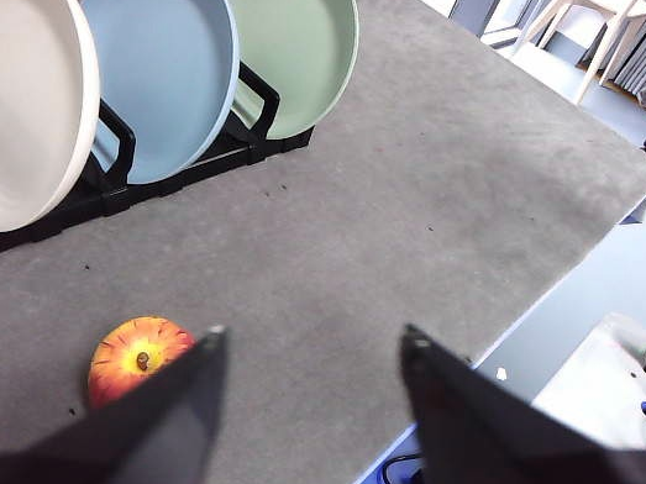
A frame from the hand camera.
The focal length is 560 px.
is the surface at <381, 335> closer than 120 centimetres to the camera yes
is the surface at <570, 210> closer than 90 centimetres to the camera yes
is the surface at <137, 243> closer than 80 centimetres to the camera yes
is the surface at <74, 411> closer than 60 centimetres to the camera yes
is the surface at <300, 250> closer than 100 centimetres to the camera yes
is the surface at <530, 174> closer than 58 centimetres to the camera no
